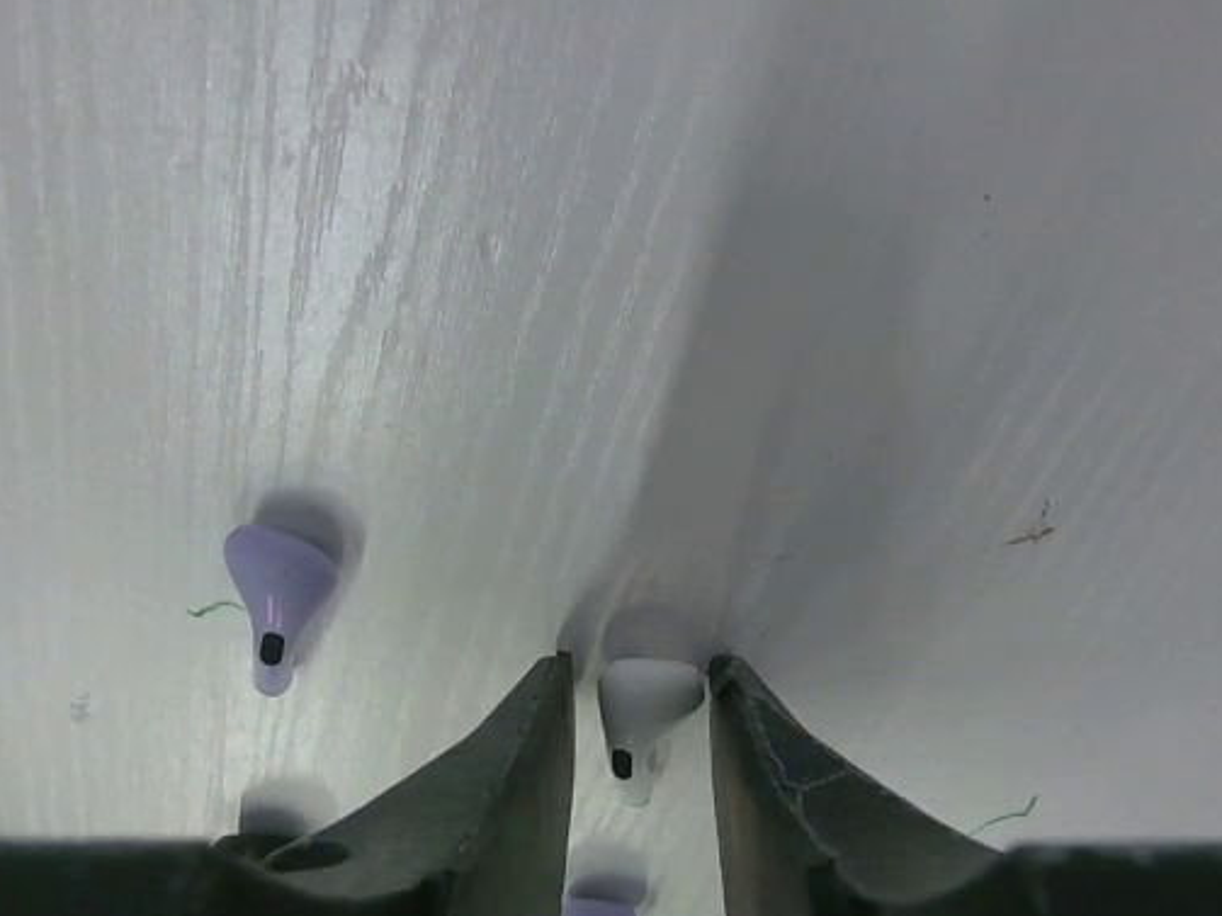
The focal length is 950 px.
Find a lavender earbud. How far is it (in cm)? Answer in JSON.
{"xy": [283, 577], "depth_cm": 13.4}
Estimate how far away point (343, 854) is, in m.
0.074
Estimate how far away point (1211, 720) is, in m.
0.152
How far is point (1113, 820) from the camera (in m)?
0.165
